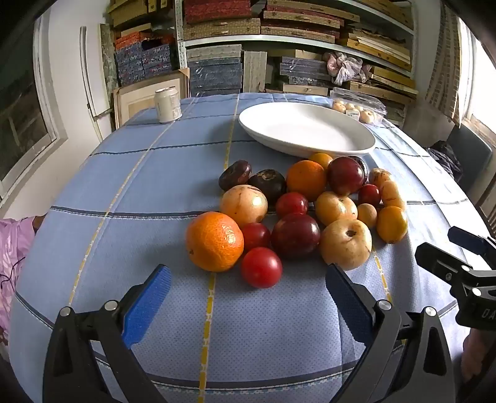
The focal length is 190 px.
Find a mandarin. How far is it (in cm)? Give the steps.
Location: (214, 241)
Opposite edges: (214, 211), (214, 272)
Apparent span = 272 − 211 = 61 px
Physical span ≈ 4.5 cm
Depth = focal length × physical span / apparent span = 190 × 4.5 / 61 = 14.0 cm
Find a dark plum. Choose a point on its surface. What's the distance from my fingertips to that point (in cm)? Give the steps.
Where the fingertips would meet: at (248, 260), depth ≈ 13.1 cm
Dark plum: at (295, 235), depth ≈ 14.4 cm
Forward = object depth − fingertip depth = 14.4 − 13.1 = 1.3 cm
Right of the fingertips ≈ 3.6 cm
Down from the fingertips ≈ -1.6 cm
Straight-line distance = √(forward² + right² + down²) = √(1.3² + 3.6² + (-1.6)²) = 4.1 cm
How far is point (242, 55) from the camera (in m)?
1.038
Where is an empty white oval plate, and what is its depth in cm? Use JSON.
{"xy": [307, 130], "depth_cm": 34.6}
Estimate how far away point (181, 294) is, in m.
0.140
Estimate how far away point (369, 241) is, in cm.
13.2
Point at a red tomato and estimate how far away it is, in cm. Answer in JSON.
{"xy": [261, 266], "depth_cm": 13.2}
